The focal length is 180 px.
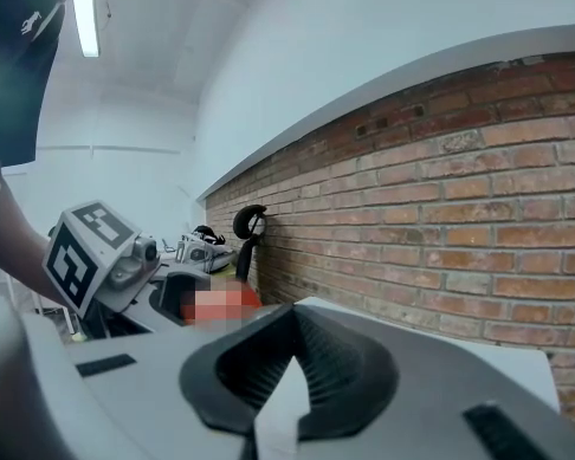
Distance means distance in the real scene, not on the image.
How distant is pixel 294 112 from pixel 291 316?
2.146 ft

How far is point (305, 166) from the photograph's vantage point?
72.7cm

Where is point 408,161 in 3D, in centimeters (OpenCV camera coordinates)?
(32.8, -18.6, 40.0)

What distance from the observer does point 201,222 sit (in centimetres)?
219.8

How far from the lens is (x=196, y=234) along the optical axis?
3.861 feet

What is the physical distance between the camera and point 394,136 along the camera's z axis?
0.42m

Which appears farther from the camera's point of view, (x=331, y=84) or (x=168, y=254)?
(x=168, y=254)

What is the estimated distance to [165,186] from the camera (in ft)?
6.54

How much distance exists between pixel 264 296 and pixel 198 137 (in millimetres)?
2013

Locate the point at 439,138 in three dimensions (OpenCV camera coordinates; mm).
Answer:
(381, -230, 325)

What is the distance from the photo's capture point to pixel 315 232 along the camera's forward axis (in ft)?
2.31

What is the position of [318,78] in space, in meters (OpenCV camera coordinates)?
(0.089, -0.481, 0.452)

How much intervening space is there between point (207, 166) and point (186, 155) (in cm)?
96.8

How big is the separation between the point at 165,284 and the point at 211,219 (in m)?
1.96

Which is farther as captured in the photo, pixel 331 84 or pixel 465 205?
pixel 331 84

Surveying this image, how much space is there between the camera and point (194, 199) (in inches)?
81.23

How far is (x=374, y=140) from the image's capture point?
1.553ft

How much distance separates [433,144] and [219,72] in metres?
2.01

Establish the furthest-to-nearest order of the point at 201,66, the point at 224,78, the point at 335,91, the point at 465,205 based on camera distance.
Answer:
the point at 201,66
the point at 224,78
the point at 335,91
the point at 465,205

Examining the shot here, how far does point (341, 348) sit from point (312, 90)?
0.65m

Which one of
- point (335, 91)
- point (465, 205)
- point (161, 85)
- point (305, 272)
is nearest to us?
point (465, 205)

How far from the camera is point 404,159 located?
0.41 meters

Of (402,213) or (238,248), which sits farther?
(238,248)
